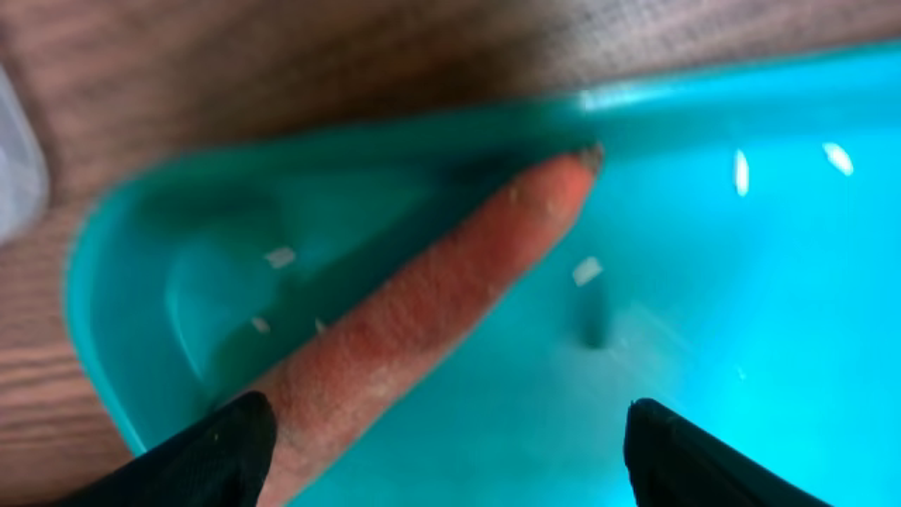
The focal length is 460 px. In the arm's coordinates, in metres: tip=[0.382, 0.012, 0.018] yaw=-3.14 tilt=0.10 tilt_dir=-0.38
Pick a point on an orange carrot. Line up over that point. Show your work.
Orange carrot: pixel (335, 385)
Going straight down, the gripper lands at: (455, 354)
Offset right in the picture ≈ -0.023 m
Offset up in the picture ≈ 0.007 m, ignoring height (the point only appears below the landing spot because of the viewpoint)
Picture right, in the arm's axes = (cos(yaw), sin(yaw)) = (cos(-3.14), sin(-3.14)) = (-1.000, -0.002)
Picture up, in the arm's axes = (-sin(yaw), cos(yaw)) = (0.002, -1.000)
Move = offset right × picture right + offset up × picture up = -0.023 × (-1.000, -0.002) + 0.007 × (0.002, -1.000) = (0.023, -0.007) m
Goal = tip + move = (0.382, 0.012) + (0.023, -0.007) = (0.405, 0.005) m
Length of the move = √(0.023² + (-0.007)²) = 0.024 m
Lined up before moving (within 0.02 m)? 0.024 ≥ 0.02, so no
